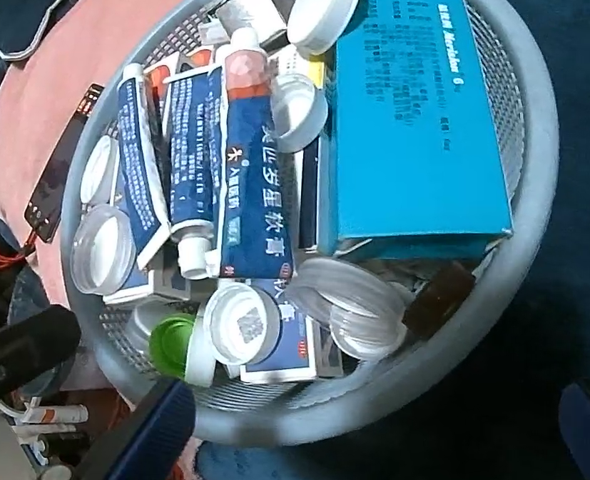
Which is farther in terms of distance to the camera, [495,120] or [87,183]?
[87,183]

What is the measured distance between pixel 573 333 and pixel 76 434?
3.849 feet

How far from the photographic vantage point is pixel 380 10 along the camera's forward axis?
154mm

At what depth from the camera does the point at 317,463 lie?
0.201 m

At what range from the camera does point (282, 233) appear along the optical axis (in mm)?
134

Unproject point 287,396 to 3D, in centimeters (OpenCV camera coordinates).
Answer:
(-0.4, 5.9, 16.1)

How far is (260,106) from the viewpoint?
0.144 metres

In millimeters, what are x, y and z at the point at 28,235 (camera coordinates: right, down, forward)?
(-288, -9, 408)

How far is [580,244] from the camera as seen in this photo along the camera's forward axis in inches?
6.70

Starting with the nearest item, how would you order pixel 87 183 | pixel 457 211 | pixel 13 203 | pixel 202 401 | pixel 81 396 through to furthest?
pixel 457 211 < pixel 202 401 < pixel 87 183 < pixel 13 203 < pixel 81 396

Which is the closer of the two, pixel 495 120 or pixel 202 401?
pixel 495 120

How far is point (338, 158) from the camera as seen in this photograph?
0.449 ft

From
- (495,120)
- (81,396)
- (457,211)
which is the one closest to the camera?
(457,211)

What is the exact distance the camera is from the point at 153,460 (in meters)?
0.086

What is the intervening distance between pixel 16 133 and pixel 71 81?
0.392ft

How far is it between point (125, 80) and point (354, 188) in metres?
0.137

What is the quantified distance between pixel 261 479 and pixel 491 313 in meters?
0.171

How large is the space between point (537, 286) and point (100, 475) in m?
0.183

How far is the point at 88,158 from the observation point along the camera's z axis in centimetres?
24.7

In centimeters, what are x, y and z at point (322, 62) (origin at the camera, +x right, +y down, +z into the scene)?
(0.9, -7.2, 16.9)

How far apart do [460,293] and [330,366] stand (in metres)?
0.057

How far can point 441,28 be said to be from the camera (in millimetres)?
150
